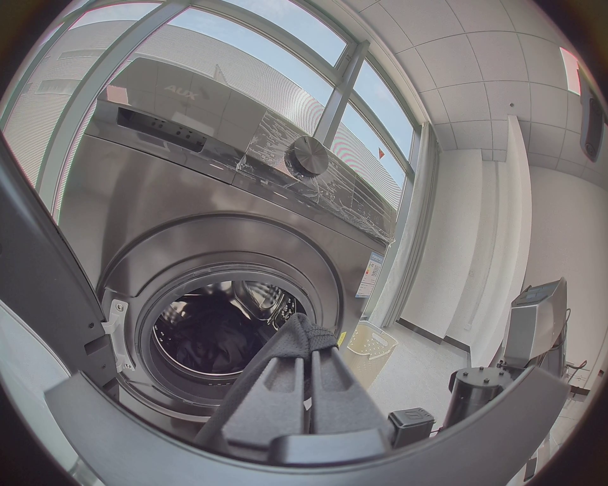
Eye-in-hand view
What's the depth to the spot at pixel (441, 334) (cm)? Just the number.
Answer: 154.3
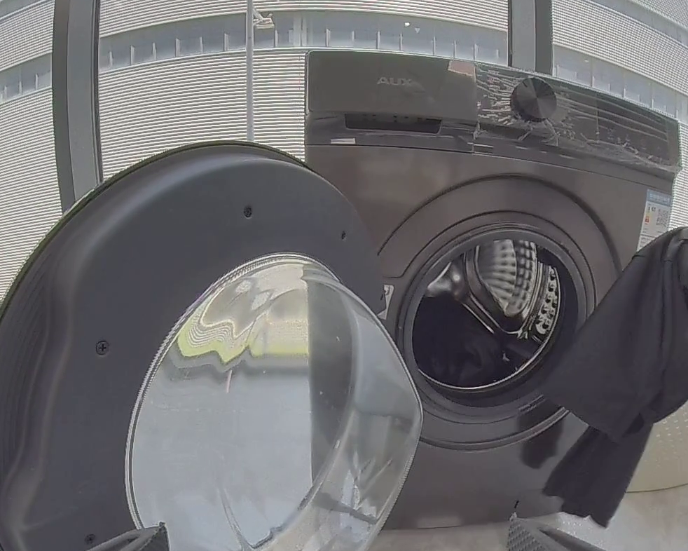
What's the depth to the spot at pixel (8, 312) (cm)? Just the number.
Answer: 13.6
